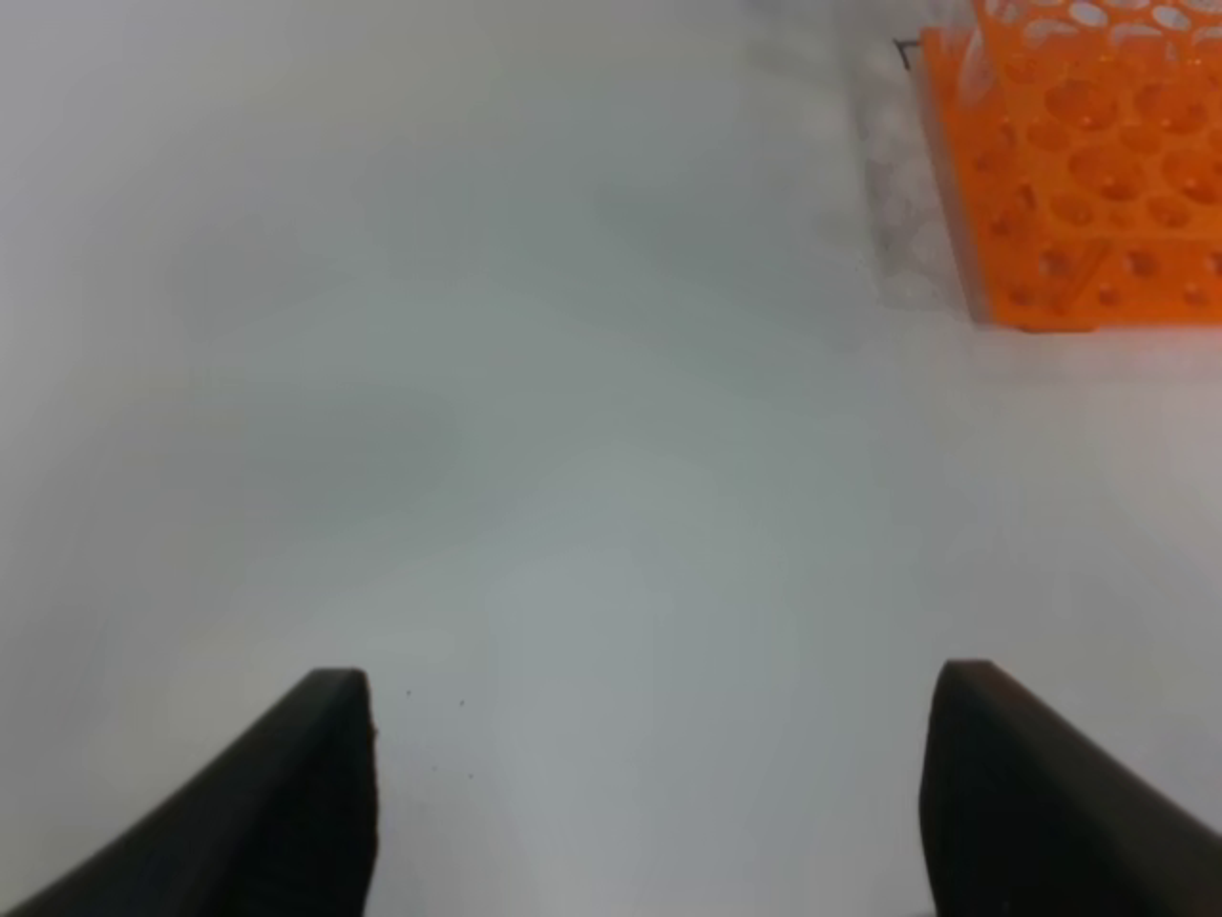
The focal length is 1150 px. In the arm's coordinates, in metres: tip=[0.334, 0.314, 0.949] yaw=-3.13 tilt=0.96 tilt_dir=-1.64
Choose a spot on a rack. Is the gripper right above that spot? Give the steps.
Rack: at (1089, 172)
Where the gripper would land: below the image
Gap right in the image ≈ 0.186 m
Gap up in the image ≈ 0.271 m
Image right, in the arm's axes = (cos(yaw), sin(yaw)) = (cos(-3.13), sin(-3.13)) = (-1.000, -0.012)
Image up, in the arm's axes = (-sin(yaw), cos(yaw)) = (0.012, -1.000)
Move = gap right × image right + gap up × image up = 0.186 × (-1.000, -0.012) + 0.271 × (0.012, -1.000) = (-0.183, -0.273) m
Goal = tip + move = (0.334, 0.314) + (-0.183, -0.273) = (0.151, 0.041) m
Distance to move = √((-0.183)² + (-0.273)²) = 0.329 m
Lined up (within 0.02 m)? 0.329 ≥ 0.02, so no
